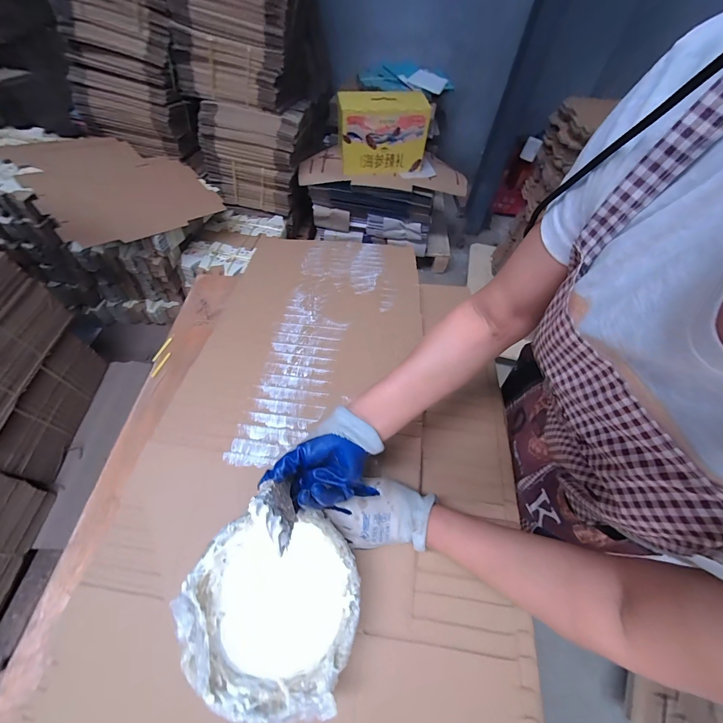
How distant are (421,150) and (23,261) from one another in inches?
74.30

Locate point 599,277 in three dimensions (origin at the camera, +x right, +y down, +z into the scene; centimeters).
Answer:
(17.0, -6.0, 22.8)

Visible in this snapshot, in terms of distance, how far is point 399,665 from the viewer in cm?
38.6

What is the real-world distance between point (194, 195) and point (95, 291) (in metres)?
0.69

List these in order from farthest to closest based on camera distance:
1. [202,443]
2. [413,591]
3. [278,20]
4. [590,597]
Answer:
[278,20], [202,443], [413,591], [590,597]

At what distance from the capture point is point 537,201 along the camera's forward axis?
1355 mm

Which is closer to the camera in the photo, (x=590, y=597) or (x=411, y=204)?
(x=590, y=597)

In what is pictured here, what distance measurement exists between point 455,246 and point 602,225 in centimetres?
213.7

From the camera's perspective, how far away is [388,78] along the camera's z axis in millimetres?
1869

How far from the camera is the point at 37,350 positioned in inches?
41.08

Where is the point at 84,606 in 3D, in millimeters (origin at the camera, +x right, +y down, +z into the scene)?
(-379, 334, 437)

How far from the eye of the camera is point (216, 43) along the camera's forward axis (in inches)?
50.78

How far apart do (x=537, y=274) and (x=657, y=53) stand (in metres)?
2.23

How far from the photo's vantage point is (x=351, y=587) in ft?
1.20

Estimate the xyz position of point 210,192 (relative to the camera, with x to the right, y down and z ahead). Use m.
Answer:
(-0.718, -0.802, 1.517)

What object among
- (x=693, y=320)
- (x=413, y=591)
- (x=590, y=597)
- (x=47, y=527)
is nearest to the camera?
(x=693, y=320)

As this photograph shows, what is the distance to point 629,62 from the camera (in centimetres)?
156.0

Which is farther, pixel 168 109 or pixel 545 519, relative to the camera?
pixel 168 109

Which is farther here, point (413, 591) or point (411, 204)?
point (411, 204)

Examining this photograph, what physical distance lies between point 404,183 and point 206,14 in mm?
990

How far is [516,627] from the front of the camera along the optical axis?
411 mm

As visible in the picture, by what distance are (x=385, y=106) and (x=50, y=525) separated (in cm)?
208.3

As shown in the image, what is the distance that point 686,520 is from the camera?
0.20m
